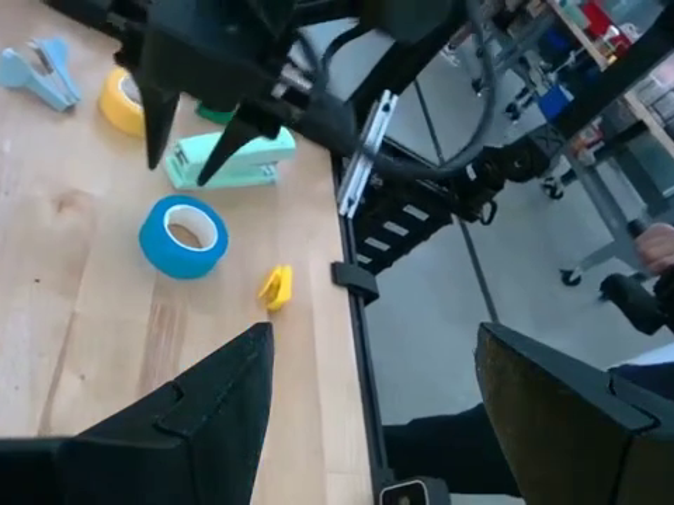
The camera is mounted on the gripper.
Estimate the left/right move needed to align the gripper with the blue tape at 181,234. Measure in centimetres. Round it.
Left 13 centimetres.
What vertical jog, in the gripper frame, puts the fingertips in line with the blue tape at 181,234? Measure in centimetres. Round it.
Down 5 centimetres.
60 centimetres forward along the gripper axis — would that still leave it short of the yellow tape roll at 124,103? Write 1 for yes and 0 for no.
0
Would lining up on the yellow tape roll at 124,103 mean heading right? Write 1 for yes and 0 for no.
0
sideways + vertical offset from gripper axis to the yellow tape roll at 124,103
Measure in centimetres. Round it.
Left 18 centimetres, then up 5 centimetres.
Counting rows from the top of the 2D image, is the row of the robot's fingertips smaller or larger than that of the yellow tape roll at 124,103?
Larger.
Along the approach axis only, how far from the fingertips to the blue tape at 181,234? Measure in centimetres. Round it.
Approximately 24 centimetres.
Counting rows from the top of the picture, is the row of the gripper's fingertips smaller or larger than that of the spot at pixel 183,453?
Smaller.
